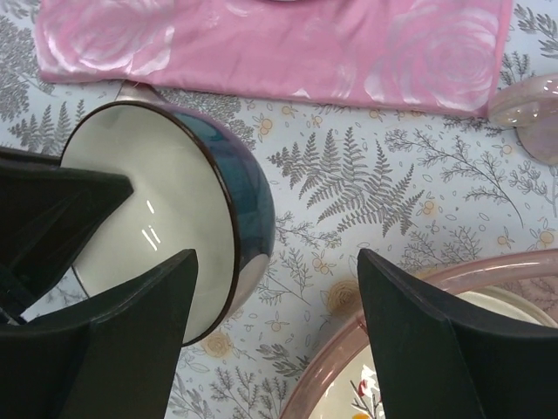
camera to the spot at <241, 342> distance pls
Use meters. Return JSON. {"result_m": 0.348}
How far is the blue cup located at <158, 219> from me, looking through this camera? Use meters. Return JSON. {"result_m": 0.200}
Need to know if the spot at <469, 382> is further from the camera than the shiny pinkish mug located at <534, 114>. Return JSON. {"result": false}
